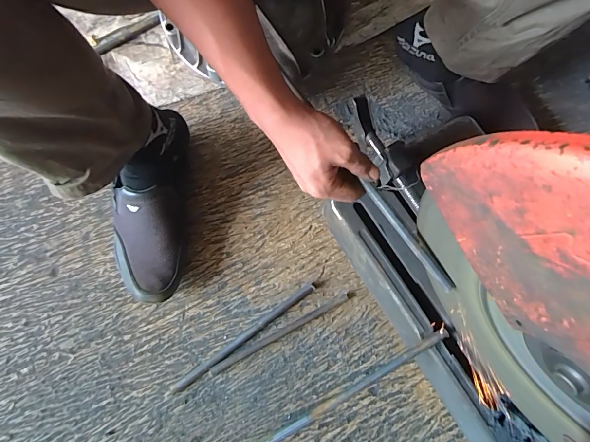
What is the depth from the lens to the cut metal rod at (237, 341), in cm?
51.9
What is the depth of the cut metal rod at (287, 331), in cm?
52.0
